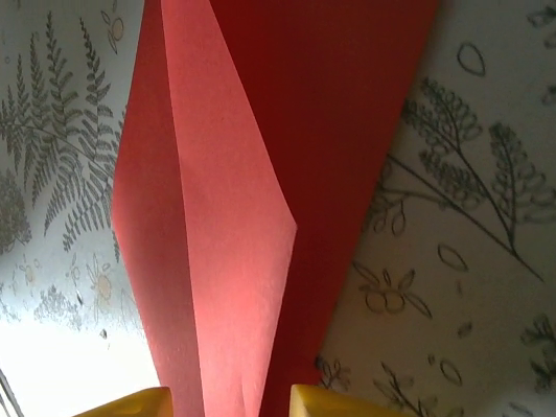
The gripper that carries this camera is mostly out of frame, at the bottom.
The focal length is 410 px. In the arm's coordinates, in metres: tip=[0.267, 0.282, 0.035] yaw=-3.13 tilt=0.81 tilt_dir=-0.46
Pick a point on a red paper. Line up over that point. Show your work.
Red paper: pixel (263, 107)
Going straight down, the gripper lands at: (274, 383)
Gap right in the picture ≈ -0.001 m
Gap up in the picture ≈ 0.069 m
Picture right, in the arm's axes = (cos(yaw), sin(yaw)) = (cos(-3.13), sin(-3.13)) = (-1.000, -0.012)
Picture up, in the arm's axes = (-sin(yaw), cos(yaw)) = (0.012, -1.000)
Move = gap right × picture right + gap up × picture up = -0.001 × (-1.000, -0.012) + 0.069 × (0.012, -1.000) = (0.002, -0.069) m
Target = tip + move = (0.267, 0.282) + (0.002, -0.069) = (0.269, 0.213) m
Distance to move = √(0.002² + (-0.069)²) = 0.069 m
Already lined up (within 0.02 m)? 0.069 ≥ 0.02, so no
